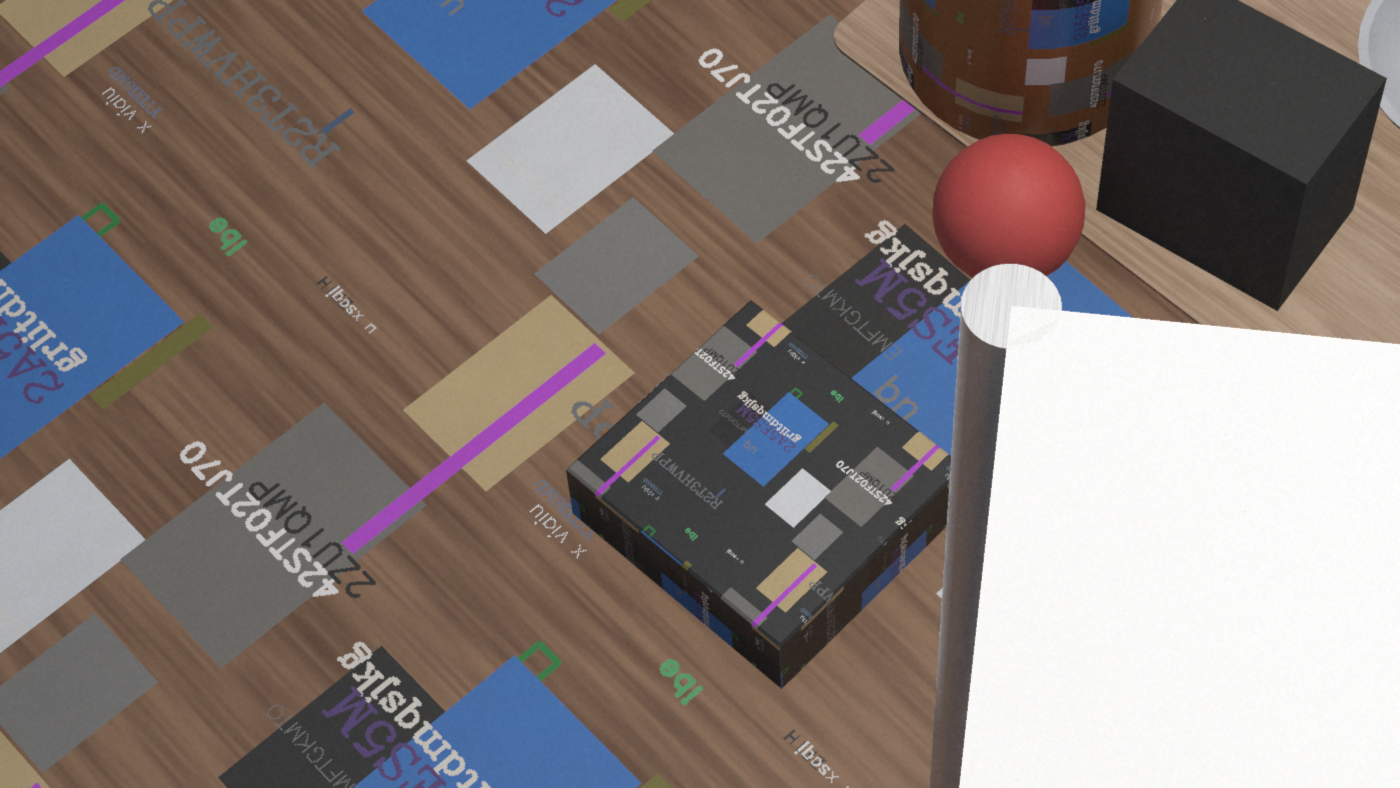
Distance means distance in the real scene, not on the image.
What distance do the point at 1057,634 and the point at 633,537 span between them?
13.80 inches

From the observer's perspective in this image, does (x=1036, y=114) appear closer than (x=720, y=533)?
No

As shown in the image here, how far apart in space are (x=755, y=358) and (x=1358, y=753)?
391 mm

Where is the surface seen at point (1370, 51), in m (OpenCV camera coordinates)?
(0.203, -0.104, 0.944)

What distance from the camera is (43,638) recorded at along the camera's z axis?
88.4cm

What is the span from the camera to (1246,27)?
2.930 feet

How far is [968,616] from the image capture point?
654 millimetres

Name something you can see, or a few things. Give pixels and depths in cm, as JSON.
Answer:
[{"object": "ball", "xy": [1008, 206], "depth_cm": 89.5}]

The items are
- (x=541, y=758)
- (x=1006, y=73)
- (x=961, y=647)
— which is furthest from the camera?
(x=1006, y=73)

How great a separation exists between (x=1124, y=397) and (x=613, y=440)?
340 millimetres

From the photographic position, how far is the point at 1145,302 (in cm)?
92.7

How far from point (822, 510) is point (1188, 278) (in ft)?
0.476

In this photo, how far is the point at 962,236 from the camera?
0.903 metres

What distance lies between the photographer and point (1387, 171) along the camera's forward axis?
37.24 inches

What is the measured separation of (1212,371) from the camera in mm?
555

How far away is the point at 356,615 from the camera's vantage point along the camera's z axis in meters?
0.884

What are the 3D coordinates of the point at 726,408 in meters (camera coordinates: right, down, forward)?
(0.007, 0.004, 0.882)
